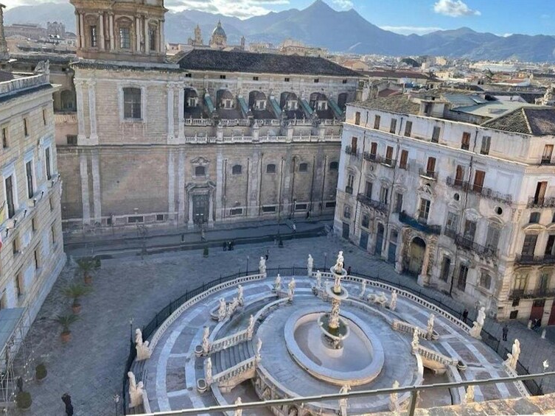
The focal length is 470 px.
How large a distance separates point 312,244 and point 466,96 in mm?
20238

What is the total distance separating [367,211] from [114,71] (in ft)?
89.2

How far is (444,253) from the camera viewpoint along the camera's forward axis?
126 ft

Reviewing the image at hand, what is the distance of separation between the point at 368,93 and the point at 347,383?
43046 millimetres

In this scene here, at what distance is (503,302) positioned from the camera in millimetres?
34463

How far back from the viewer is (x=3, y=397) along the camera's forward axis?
22963 millimetres

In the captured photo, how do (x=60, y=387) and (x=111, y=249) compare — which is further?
(x=111, y=249)

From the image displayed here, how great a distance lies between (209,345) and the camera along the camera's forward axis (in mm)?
25635

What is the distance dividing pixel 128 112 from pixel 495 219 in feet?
111

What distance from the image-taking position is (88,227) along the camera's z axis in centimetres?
4588

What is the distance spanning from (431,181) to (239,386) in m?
23.3

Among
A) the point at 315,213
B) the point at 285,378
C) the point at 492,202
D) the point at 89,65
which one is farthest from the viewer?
the point at 315,213

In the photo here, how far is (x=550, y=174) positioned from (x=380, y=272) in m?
16.0

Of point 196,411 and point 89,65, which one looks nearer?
point 196,411

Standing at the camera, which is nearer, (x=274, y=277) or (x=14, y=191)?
(x=14, y=191)

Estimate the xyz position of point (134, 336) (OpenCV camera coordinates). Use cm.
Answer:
(-912, 818, 3006)

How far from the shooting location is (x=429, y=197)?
39020 mm

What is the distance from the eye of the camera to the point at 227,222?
2058 inches

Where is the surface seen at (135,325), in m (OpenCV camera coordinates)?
(-9.45, 7.87, 31.45)

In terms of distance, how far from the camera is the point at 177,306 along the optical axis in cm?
3327

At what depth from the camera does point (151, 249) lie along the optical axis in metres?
44.1

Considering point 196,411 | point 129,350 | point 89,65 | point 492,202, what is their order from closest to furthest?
point 196,411 → point 129,350 → point 492,202 → point 89,65

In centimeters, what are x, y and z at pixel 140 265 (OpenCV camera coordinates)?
(-1191, 500, 4095)
